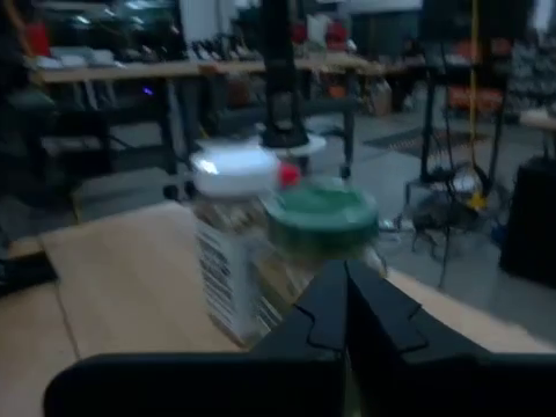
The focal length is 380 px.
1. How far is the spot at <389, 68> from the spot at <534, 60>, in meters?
2.87 m
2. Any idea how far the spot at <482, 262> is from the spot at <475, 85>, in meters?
1.06 m
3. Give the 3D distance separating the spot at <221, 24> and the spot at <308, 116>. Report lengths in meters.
2.57 m
